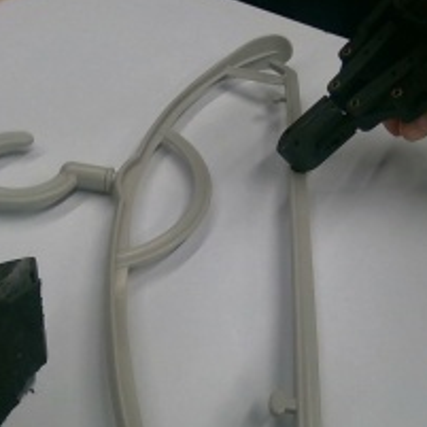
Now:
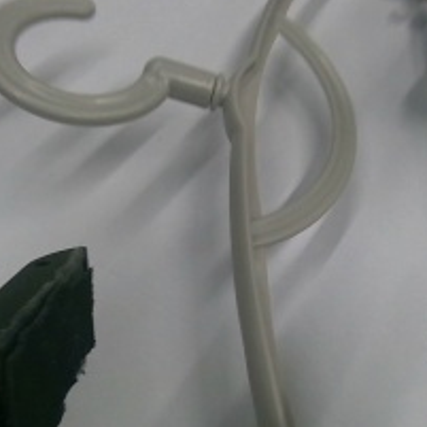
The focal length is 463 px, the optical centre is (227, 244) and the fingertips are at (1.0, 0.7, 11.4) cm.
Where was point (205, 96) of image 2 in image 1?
[100, 182]
